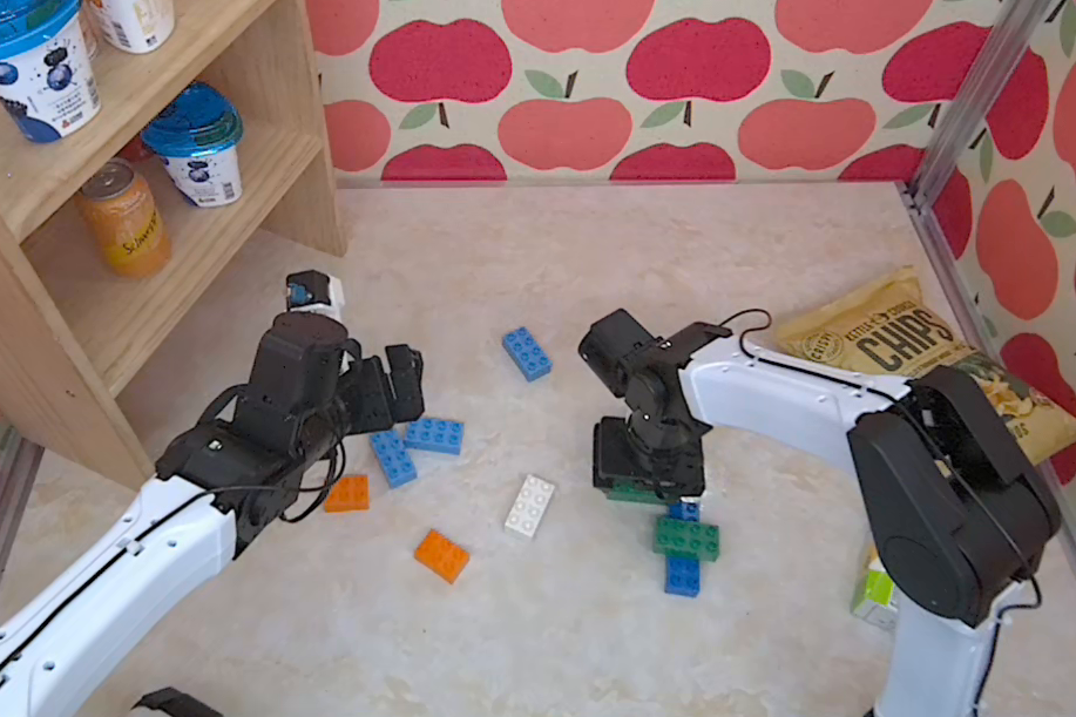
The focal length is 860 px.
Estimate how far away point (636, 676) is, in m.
0.825
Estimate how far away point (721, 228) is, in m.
1.195
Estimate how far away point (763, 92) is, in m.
1.163
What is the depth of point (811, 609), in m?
0.862
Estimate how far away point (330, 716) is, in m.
0.806
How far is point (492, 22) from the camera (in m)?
1.080
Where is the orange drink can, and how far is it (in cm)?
(127, 223), 79.9 cm
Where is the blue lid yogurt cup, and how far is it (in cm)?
(31, 41), 59.7 cm
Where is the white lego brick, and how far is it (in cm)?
(527, 515), 90.4 cm
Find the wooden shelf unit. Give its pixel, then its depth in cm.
(87, 276), 85.8 cm
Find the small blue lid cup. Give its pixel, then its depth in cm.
(196, 134), 84.9 cm
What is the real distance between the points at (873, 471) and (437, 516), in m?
0.518
